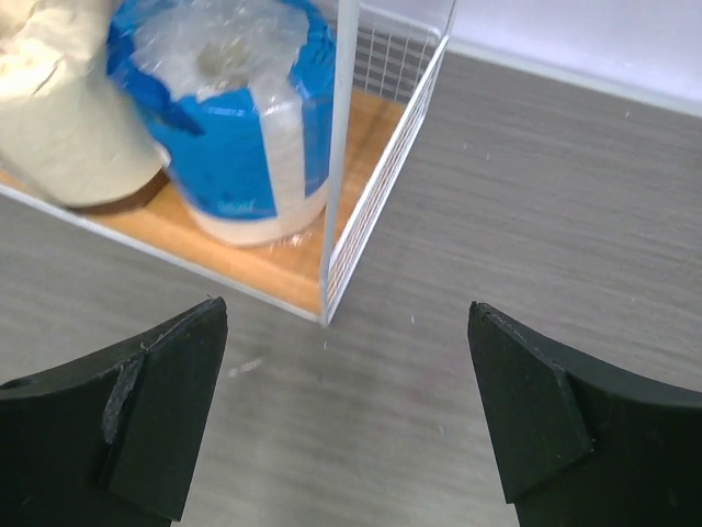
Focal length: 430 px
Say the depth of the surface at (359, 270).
Around 30.2 cm
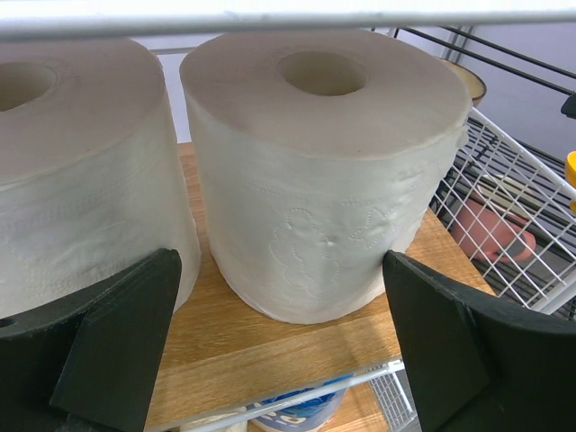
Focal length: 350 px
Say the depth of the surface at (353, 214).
Around 11.5 cm
